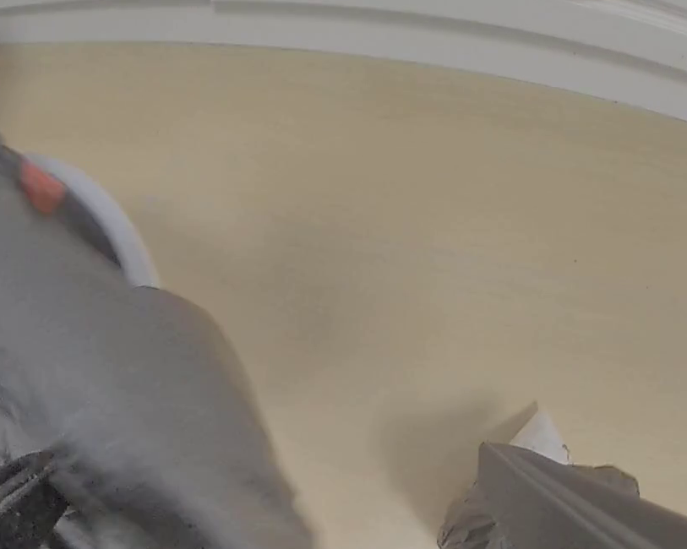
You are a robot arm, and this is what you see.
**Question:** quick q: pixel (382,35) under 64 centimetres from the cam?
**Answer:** yes

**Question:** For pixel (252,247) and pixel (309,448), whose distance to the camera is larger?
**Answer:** pixel (252,247)

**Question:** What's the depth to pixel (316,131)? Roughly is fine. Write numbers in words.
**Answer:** forty-seven centimetres

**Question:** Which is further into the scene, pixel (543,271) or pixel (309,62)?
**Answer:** pixel (309,62)

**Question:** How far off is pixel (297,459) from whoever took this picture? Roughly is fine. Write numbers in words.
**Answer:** thirty-four centimetres

